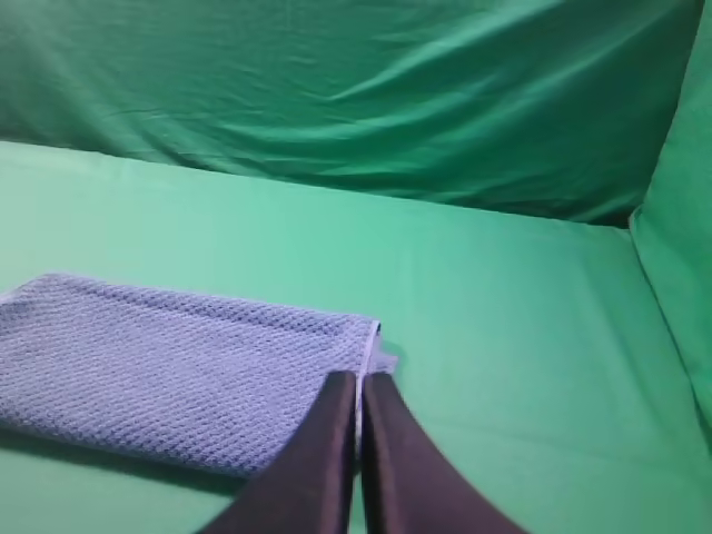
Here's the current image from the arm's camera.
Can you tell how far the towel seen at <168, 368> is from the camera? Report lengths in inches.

I'd estimate 21.1 inches.

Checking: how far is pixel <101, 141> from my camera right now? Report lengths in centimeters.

Around 90.1 centimeters.

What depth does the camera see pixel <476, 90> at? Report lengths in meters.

About 0.705 meters from the camera.

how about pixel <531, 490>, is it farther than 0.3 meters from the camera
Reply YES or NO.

YES

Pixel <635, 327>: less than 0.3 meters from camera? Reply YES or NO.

NO

